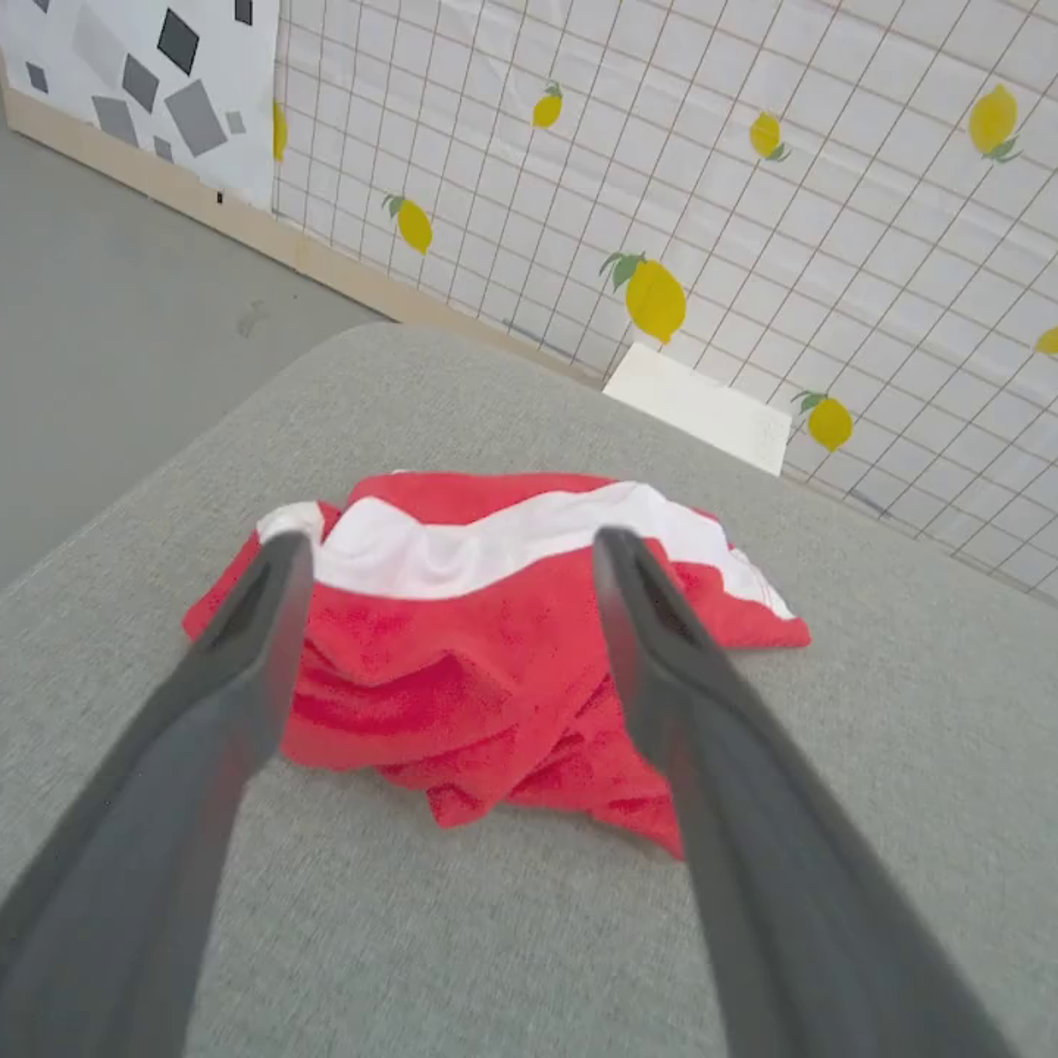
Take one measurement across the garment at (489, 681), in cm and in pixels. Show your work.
Actual size ~ 12.4 cm
Edge pixels: (473, 820), (515, 475)
Size in pixels = sqrt((515 - 473)**2 + (820 - 475)**2) = 348 px
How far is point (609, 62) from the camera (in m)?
0.755
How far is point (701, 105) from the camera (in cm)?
74.0
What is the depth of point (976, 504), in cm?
83.8
